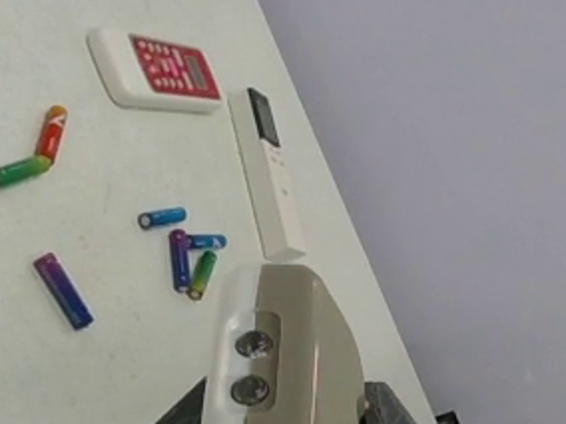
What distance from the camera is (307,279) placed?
0.118m

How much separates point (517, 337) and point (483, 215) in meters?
0.133

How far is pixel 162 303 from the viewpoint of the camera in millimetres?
492

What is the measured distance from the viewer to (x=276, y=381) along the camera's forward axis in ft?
0.340

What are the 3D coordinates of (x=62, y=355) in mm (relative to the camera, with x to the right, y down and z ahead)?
(-112, 74, 401)

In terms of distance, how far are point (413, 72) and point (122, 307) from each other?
1.555 feet

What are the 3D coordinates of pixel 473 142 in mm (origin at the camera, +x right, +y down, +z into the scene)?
(194, -70, 803)

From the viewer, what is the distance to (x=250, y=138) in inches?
26.16

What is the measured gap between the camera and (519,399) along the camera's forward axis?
2.653 ft

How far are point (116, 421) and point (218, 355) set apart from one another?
1.081 feet

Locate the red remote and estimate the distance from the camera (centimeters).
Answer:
(154, 66), 57.1 centimeters

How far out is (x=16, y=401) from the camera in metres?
0.364

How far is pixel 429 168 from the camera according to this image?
2.703 feet

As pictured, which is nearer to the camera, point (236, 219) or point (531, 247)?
point (236, 219)

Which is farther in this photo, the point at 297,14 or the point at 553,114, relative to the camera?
the point at 297,14

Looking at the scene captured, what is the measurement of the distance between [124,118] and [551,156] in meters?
0.436

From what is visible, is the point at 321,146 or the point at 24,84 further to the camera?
the point at 321,146

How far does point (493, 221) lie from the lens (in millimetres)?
801
